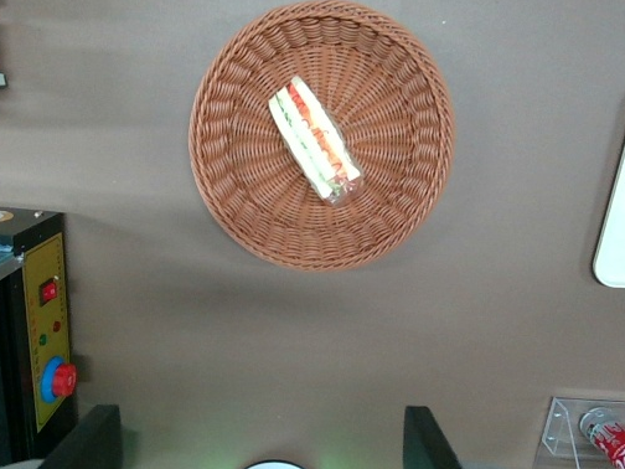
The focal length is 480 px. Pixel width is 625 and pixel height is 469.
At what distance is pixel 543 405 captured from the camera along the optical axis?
2.305ft

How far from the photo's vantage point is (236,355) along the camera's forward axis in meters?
0.666

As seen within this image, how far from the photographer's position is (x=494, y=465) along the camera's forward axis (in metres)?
0.729

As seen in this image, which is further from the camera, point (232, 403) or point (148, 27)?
point (232, 403)

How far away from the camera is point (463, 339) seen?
671 millimetres

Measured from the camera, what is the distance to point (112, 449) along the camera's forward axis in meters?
0.139

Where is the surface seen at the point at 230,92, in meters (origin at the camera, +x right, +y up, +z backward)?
(-0.093, 0.160, -0.551)

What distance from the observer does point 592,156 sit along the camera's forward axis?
2.000 ft

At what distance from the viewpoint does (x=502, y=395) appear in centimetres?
69.6

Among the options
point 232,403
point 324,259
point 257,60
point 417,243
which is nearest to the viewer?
point 257,60

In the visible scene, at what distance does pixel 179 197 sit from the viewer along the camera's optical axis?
606 mm

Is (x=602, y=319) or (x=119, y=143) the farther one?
(x=602, y=319)

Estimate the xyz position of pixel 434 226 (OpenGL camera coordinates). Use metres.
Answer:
(0.158, 0.010, -0.626)

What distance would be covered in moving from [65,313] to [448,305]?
509 millimetres

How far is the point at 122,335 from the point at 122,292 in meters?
0.065

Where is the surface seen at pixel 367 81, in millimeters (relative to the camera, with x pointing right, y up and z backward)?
(63, 175, -562)

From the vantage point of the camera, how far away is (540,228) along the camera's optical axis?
63.2 cm

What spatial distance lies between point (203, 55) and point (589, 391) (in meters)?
0.702

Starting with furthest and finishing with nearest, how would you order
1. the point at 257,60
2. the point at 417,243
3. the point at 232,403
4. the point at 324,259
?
the point at 232,403, the point at 417,243, the point at 324,259, the point at 257,60

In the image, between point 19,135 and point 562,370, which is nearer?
point 19,135

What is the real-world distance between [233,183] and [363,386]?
344mm

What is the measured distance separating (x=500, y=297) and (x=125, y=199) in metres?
0.511

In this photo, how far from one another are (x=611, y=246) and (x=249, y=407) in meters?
0.543
